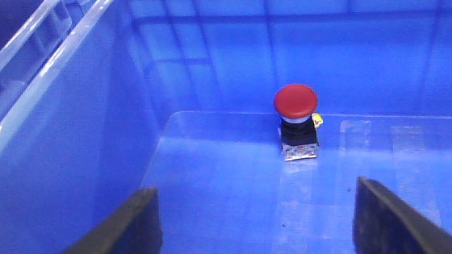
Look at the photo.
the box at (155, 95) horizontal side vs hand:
left
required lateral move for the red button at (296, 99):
right
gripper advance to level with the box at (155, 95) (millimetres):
295
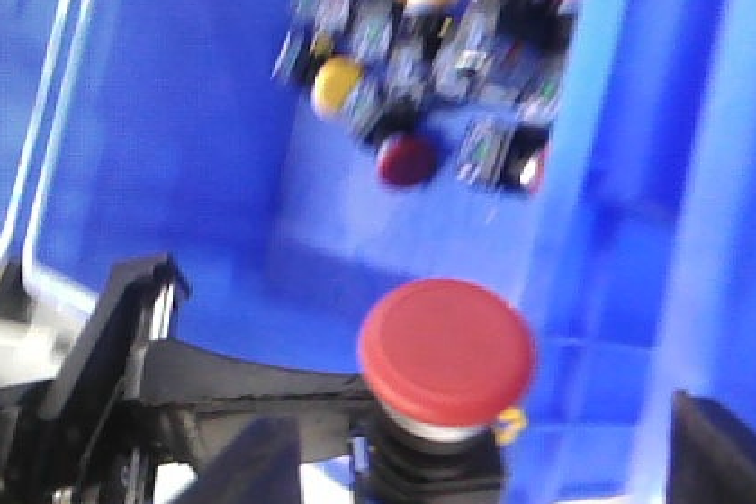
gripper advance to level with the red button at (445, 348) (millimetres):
69
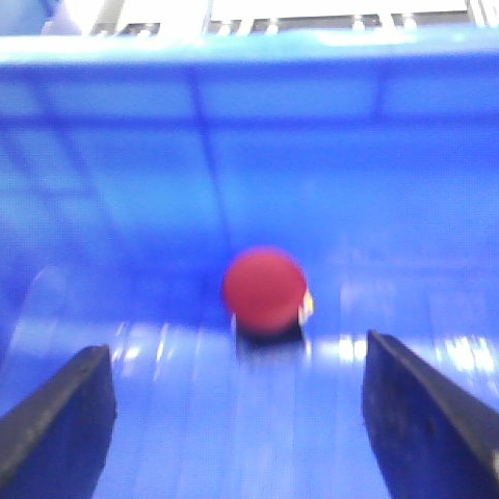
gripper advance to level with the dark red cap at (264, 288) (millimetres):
100
